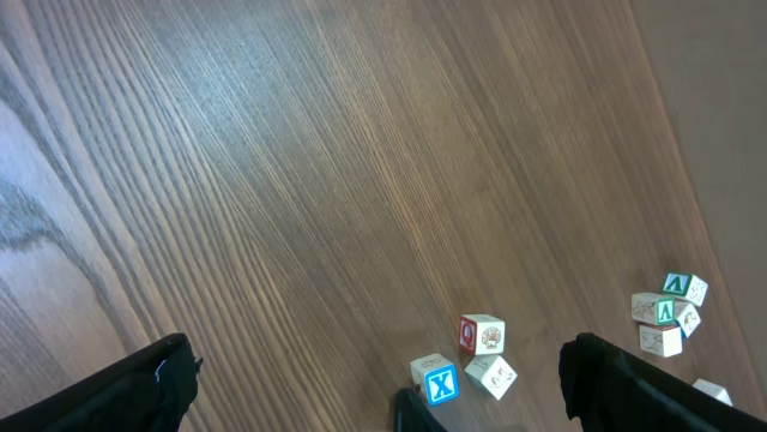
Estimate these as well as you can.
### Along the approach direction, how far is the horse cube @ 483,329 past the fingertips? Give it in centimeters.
Around 20.0 cm

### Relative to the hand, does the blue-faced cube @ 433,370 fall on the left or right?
Right

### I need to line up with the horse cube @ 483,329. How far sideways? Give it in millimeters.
90 mm right

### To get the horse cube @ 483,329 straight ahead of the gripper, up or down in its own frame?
Down

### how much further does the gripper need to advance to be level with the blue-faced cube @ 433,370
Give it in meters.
Around 0.172 m

